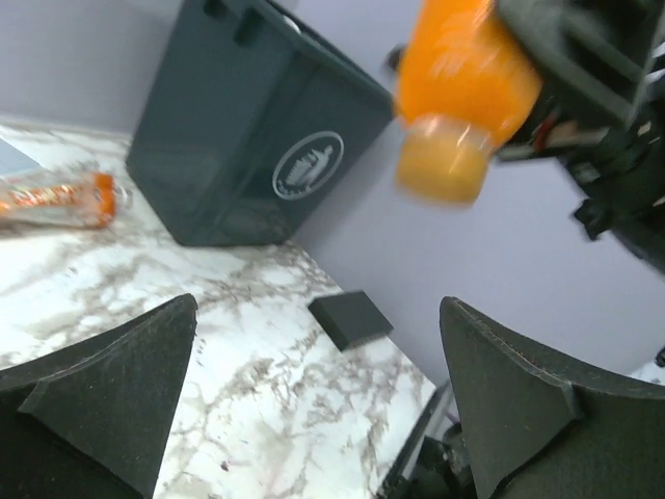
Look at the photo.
1. how far is point x=372, y=173 from point x=233, y=112 in real life
Report lengths in meters.
0.353 m
2. For the log: distance between point x=276, y=423 and point x=498, y=274? Report lengths in meters.
0.466 m
3. Find the depth of point x=441, y=477. Report lengths in meters.
0.477 m
4. 0.3 m — is point x=276, y=423 closer than that to the camera? Yes or no?
No
5. Point x=75, y=315 vs point x=233, y=112, which is nearer the lens?
Point x=75, y=315
